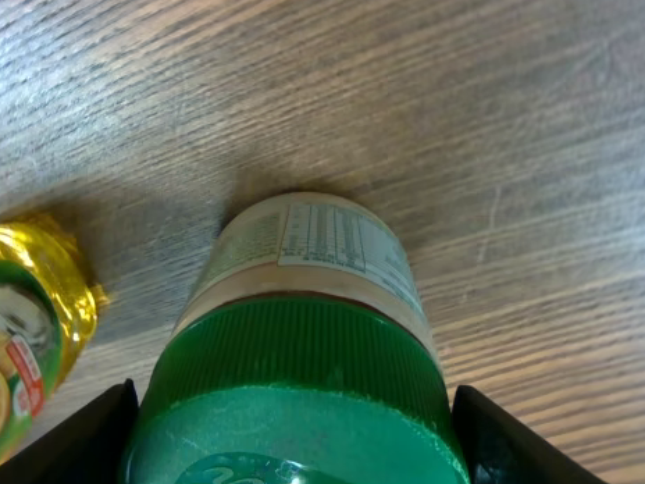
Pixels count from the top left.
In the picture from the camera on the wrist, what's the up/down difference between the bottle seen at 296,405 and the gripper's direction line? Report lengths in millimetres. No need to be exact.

up by 20 millimetres

